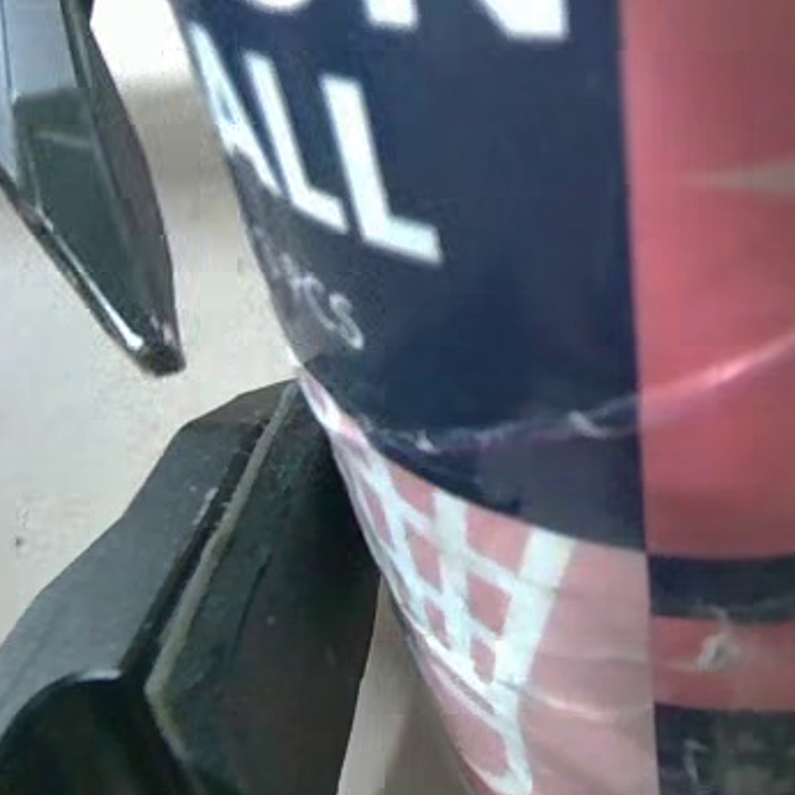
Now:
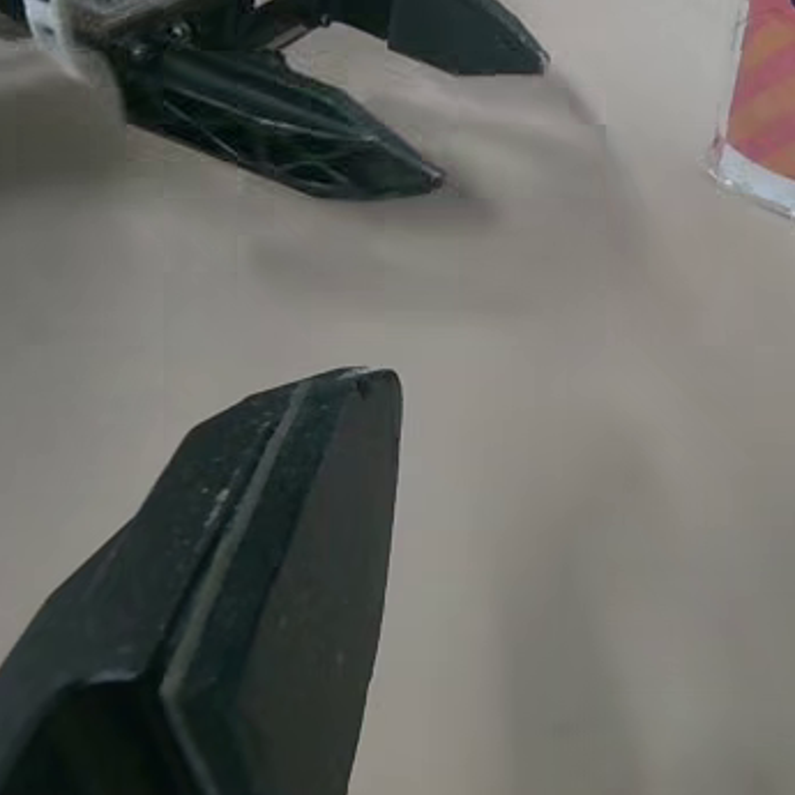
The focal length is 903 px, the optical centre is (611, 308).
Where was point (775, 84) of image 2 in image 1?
out of view
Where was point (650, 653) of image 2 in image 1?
out of view
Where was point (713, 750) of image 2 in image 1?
out of view
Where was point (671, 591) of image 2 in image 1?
out of view
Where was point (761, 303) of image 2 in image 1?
out of view
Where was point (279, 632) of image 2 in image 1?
on the gripper
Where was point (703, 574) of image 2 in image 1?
out of view
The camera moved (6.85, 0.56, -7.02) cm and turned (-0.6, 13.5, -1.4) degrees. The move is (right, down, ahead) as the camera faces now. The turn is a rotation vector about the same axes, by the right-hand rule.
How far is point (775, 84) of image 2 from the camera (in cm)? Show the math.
Same point in image 1: out of view, so can't triangulate
Estimated depth ≈ 24.5 cm
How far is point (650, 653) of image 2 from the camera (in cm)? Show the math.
Same point in image 1: out of view, so can't triangulate
Estimated depth ≈ 14.7 cm
